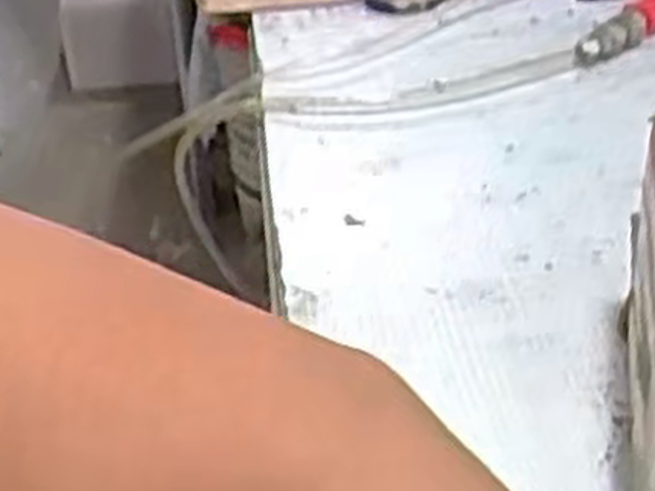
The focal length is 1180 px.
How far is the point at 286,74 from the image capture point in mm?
878

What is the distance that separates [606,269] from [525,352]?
7.8 cm

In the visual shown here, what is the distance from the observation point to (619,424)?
590mm

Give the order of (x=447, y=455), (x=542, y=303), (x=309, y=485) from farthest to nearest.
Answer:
(x=542, y=303) → (x=447, y=455) → (x=309, y=485)

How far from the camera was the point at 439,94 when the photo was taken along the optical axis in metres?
0.853

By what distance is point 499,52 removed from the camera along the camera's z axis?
2.921 ft

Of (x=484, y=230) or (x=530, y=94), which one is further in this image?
(x=530, y=94)

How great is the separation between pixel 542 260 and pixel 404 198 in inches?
3.86

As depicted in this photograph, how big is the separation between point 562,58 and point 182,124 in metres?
0.283

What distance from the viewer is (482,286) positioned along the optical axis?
67.0 cm

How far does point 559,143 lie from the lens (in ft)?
2.576

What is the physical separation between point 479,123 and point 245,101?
170 millimetres

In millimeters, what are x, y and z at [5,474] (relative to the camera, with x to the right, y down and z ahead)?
(-55, 40, 200)

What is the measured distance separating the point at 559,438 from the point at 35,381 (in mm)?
420

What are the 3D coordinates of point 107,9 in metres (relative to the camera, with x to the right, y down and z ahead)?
(-0.479, -0.516, 2.546)

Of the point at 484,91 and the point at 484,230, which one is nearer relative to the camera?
the point at 484,230

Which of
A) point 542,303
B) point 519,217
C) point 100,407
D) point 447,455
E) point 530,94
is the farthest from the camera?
point 530,94

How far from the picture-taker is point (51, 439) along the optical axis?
20.4 cm

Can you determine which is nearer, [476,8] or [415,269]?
[415,269]

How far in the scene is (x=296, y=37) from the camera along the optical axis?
0.934 m

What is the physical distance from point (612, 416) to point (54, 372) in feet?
1.428

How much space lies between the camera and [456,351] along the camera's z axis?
25.08 inches

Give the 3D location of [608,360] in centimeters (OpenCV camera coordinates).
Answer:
(14.1, 5.8, 61.8)
